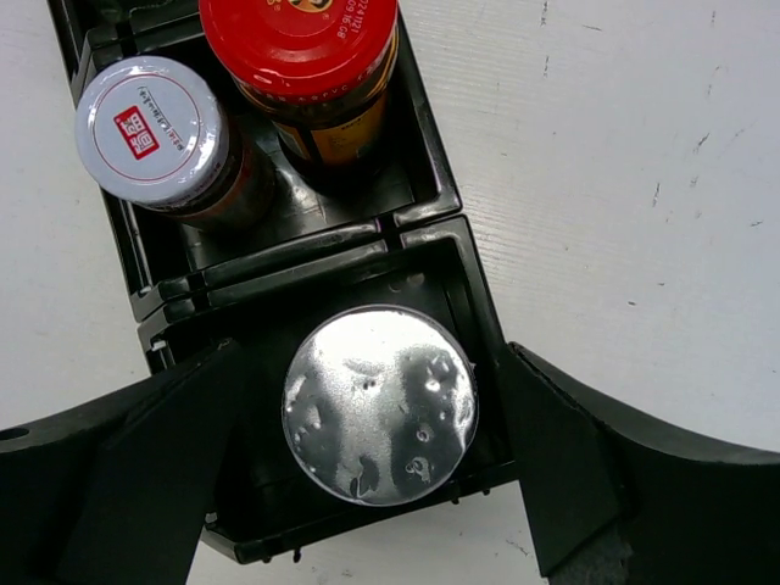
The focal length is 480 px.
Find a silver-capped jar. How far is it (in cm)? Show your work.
Position in the image: (380, 405)
Opposite edges: (380, 306), (380, 505)
Span in the image = 505 - 306 = 199 px
Real span ≈ 5.6 cm
Depth = focal length · real span / span in the image = 480 · 5.6 / 199 = 13.5 cm
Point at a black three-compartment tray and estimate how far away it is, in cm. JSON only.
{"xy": [388, 243], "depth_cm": 21.1}
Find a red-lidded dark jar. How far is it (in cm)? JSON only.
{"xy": [312, 61], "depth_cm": 15.5}
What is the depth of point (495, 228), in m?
0.291
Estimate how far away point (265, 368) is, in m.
0.284
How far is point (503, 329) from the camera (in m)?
0.288
